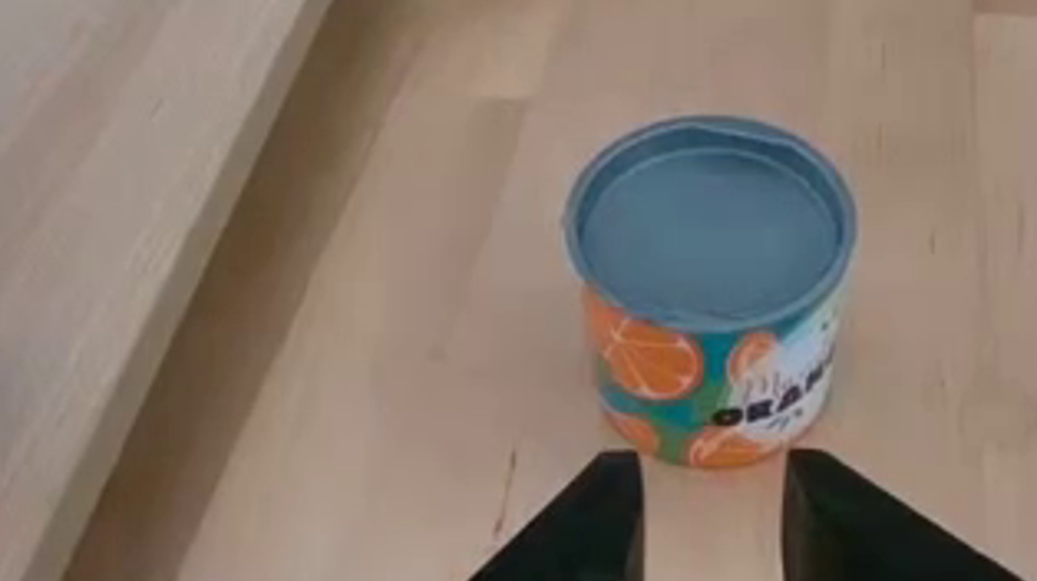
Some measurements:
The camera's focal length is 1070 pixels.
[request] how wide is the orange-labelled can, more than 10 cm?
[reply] no
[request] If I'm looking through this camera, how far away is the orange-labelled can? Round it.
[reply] approx. 22 cm
